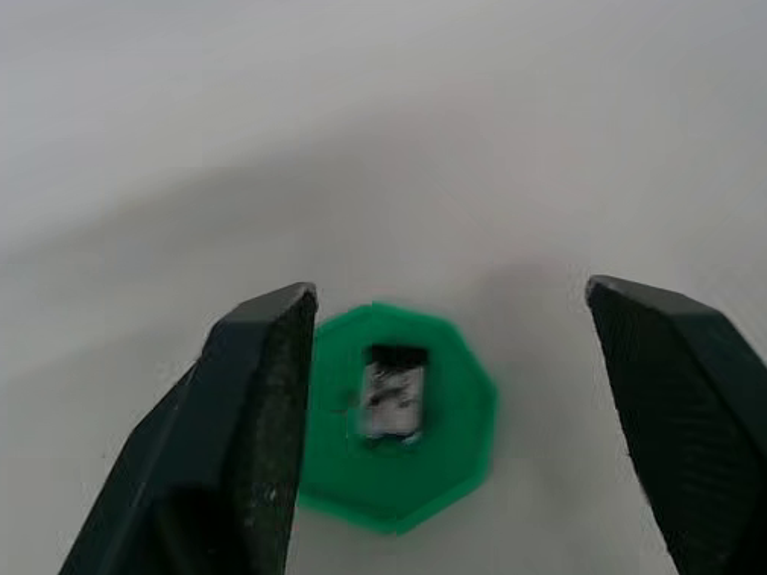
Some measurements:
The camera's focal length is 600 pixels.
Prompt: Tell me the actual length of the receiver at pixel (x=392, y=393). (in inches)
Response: About 0.8 inches, I think.

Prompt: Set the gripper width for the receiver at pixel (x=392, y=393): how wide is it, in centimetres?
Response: My estimate is 1.3 centimetres.

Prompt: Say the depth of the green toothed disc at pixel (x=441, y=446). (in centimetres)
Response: Estimated at 11.9 centimetres.

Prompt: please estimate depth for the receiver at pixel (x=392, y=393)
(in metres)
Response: Looks like 0.124 metres.

